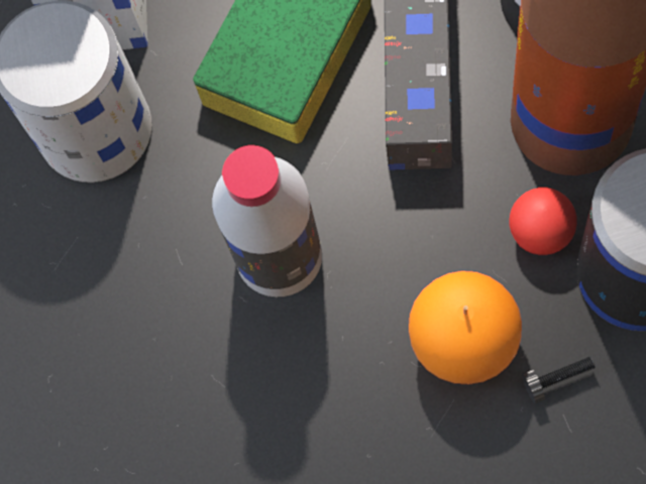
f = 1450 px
From the viewpoint of this shot, is the spot at pixel <231, 342> under 40 cm away?
A. No
B. Yes
Answer:
A.
Can you tell how far the bolt @ <553, 377> is from the camera?
A. 154.1 cm
B. 84.2 cm
Answer:
B.
Which of the spot at pixel <146, 30> or the bottle @ <267, 222> is the shorter distance from the camera?
A. the bottle @ <267, 222>
B. the spot at pixel <146, 30>
Answer:
A.
Using depth, how far is the spot at pixel <37, 43> from the spot at pixel <231, 342>?
A. 86.2 cm
B. 21.1 cm
C. 42.7 cm
Answer:
B.
What's the camera depth reading for the spot at pixel <219, 200>?
A. 79.5 cm
B. 153.9 cm
Answer:
A.
What's the distance from my viewpoint to the spot at pixel <595, 78>?
A. 141.5 cm
B. 261.4 cm
C. 482.9 cm
D. 76.6 cm
Answer:
D.
Find the distance between the spot at pixel <637, 146> and the camera.
A. 89.8 cm
B. 146.3 cm
Answer:
A.
How far away from the viewer does the spot at pixel <37, 43> sit?
A. 56.3 cm
B. 83.2 cm
Answer:
B.
